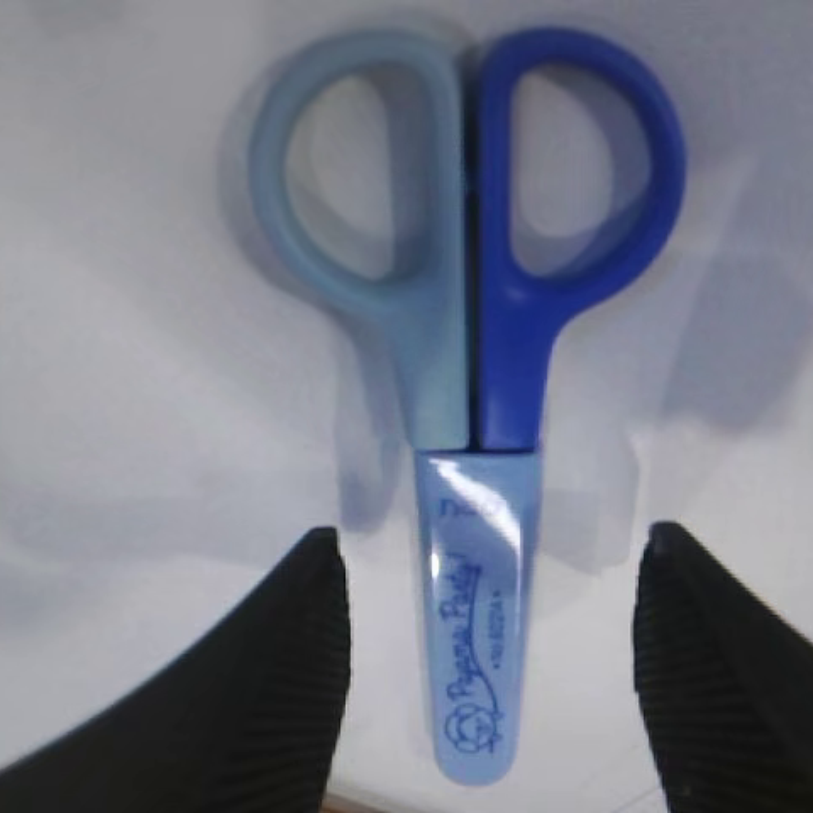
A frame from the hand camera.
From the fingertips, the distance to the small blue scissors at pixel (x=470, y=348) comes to 3.1 centimetres.
